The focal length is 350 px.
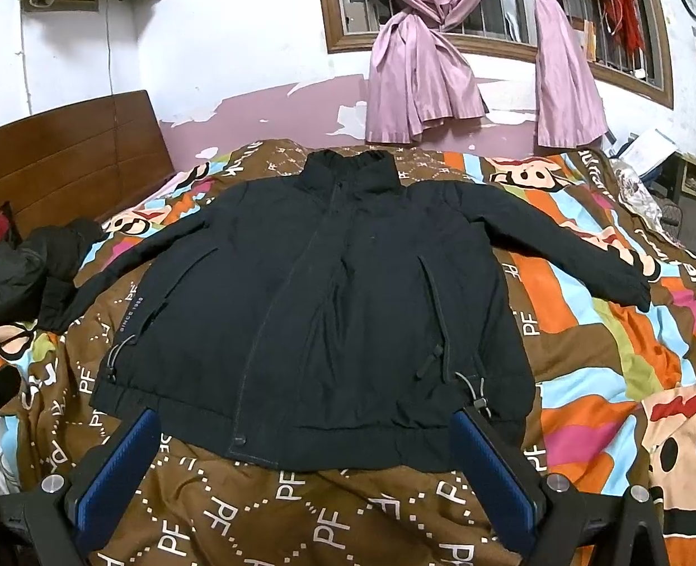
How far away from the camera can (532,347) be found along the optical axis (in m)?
0.34

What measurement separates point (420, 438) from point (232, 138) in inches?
60.71

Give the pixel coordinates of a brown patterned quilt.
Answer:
[619,370]

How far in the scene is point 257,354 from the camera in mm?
319

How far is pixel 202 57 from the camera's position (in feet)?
4.04

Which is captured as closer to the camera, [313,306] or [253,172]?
[313,306]

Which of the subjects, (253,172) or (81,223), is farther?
(253,172)

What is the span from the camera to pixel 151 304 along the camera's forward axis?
1.232 feet

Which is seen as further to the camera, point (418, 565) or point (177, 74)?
point (177, 74)

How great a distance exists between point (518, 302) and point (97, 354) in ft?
1.80

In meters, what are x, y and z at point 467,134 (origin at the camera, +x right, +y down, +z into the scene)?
(0.520, -0.634, 1.311)

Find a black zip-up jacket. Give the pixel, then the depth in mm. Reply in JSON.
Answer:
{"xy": [328, 314], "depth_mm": 338}

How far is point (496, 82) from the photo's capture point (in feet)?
3.83

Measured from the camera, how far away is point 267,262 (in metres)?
0.46

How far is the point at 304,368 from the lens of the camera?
314mm

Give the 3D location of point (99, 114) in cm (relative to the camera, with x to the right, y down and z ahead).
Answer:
(-92.9, -69.0, 96.3)

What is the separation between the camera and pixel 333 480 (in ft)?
0.80

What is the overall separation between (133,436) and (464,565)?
0.777 feet

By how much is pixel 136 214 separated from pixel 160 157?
69.2 centimetres
